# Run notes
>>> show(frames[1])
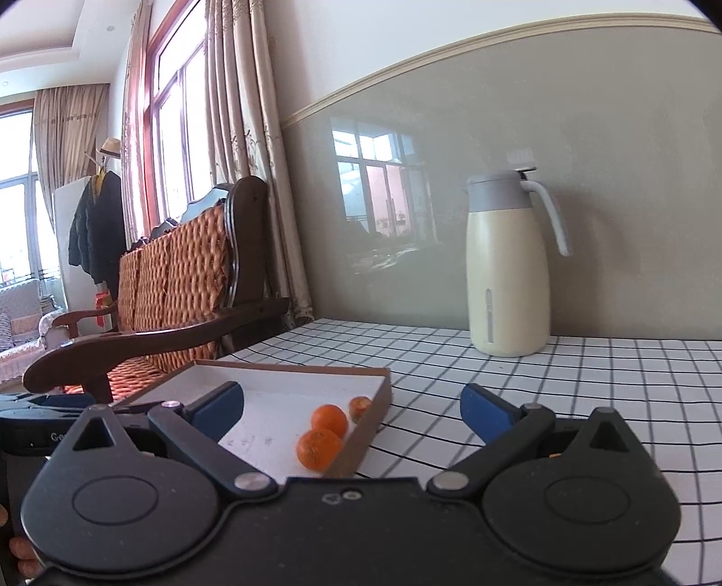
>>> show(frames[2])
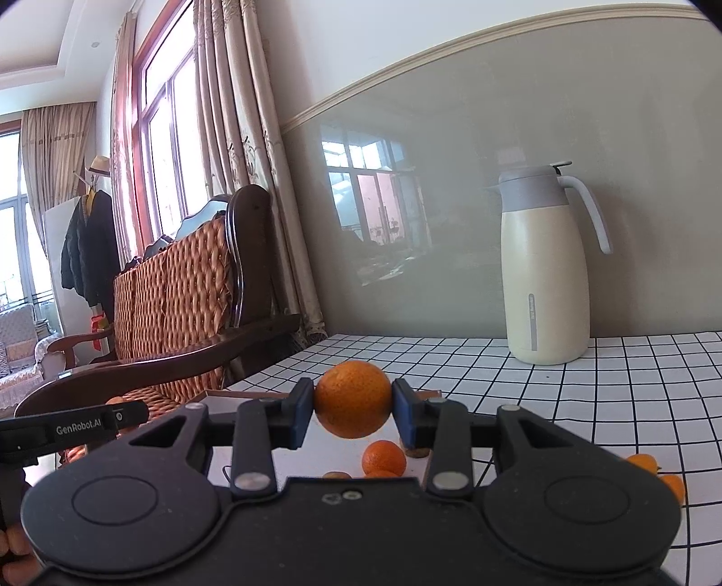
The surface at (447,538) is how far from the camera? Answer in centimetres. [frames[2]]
4.3

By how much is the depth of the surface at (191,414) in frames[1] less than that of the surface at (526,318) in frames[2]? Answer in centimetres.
31.9

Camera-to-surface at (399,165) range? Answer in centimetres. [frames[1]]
65.1

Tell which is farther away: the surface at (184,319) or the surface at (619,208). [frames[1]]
surface at (184,319)

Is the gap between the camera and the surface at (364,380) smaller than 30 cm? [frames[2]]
Yes.

